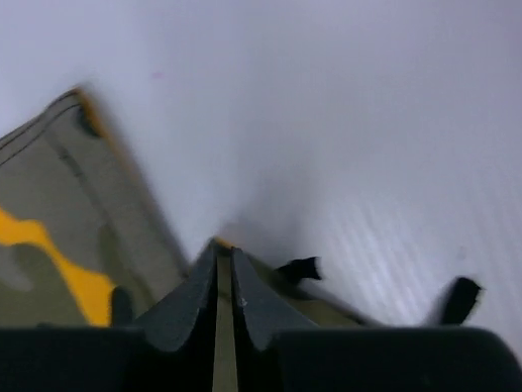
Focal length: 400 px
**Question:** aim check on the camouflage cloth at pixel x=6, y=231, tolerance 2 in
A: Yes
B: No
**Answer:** B

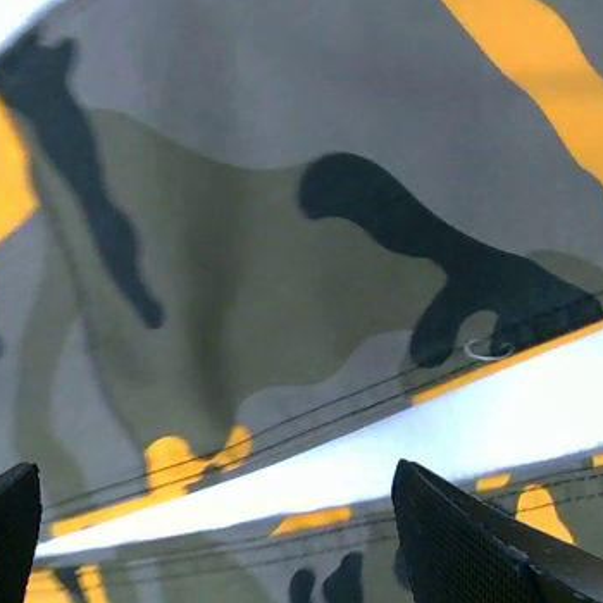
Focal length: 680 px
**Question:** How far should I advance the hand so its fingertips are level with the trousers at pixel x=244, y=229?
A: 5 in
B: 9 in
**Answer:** A

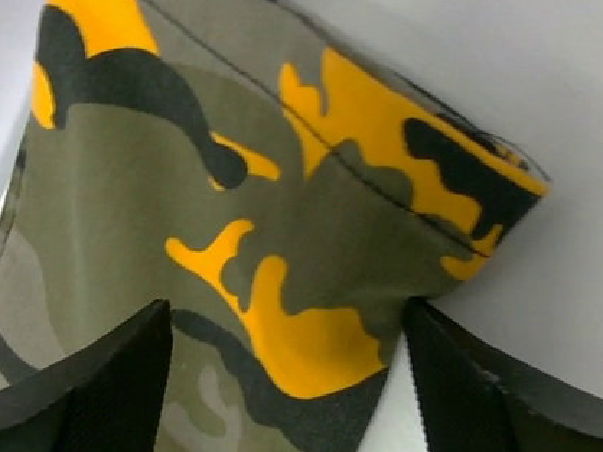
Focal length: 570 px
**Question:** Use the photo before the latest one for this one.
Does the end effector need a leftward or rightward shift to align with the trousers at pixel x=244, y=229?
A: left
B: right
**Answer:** B

